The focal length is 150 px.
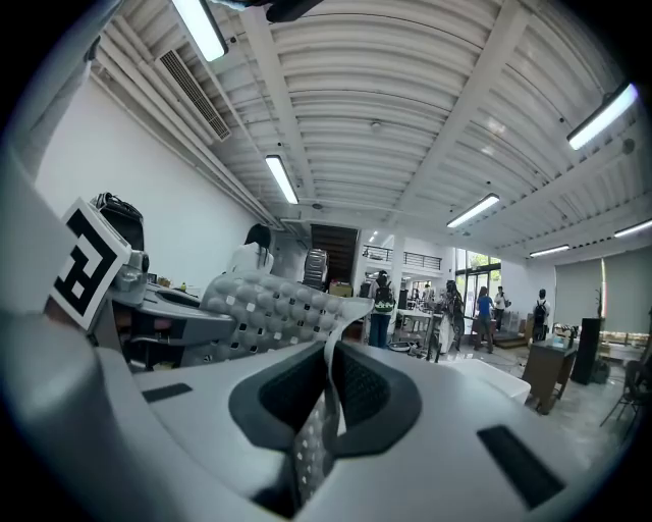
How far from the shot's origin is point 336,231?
13.918 feet

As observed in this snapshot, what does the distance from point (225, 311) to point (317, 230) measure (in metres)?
4.248

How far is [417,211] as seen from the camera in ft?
9.236

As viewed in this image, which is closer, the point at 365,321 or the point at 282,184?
the point at 282,184

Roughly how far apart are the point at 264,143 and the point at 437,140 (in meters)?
2.183

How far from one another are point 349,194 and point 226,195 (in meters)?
2.403

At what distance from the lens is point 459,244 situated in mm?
3394

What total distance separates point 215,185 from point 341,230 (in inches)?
124.72

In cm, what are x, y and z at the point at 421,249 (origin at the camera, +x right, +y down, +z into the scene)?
(333.4, -58.6, 501.0)

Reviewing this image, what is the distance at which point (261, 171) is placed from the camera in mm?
2330

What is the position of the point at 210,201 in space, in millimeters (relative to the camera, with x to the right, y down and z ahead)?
(-2082, -1137, 2217)

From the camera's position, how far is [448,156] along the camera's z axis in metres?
1.389

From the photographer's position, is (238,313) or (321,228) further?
(321,228)

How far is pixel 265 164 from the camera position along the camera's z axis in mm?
2143

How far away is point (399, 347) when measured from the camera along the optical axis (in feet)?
9.073

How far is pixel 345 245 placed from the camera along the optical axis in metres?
4.429

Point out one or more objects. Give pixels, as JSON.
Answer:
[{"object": "mat", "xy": [274, 305]}]

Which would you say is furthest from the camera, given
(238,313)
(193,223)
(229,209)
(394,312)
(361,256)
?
(361,256)
